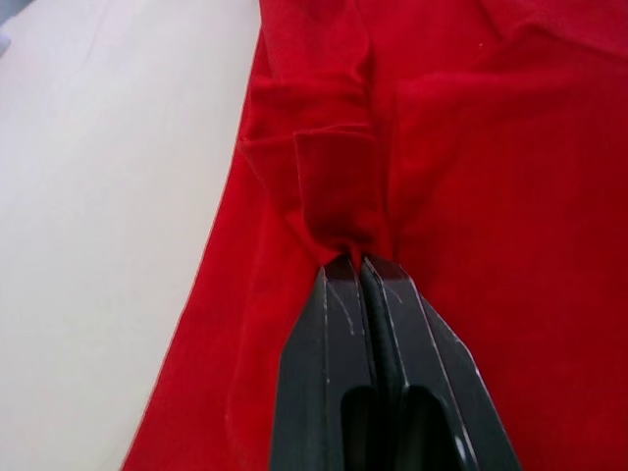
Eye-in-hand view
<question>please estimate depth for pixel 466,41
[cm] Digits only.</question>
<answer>13.9</answer>
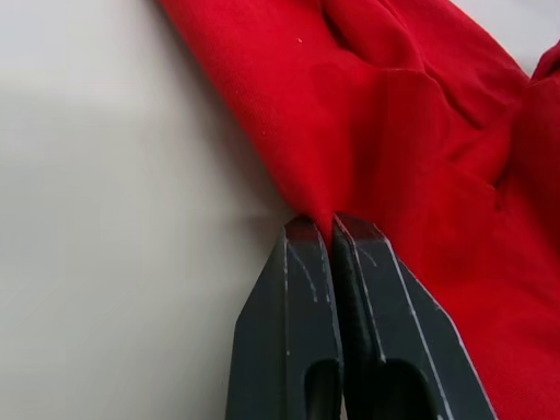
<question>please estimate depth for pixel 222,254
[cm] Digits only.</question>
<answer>10.2</answer>
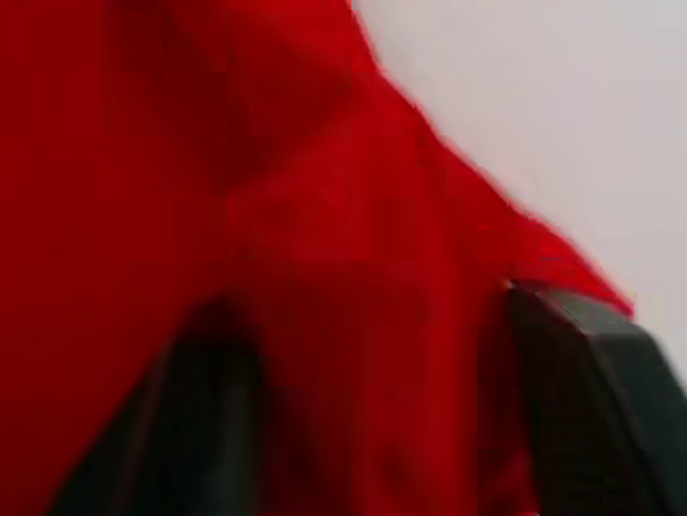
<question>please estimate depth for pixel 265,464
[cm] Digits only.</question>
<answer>7.7</answer>
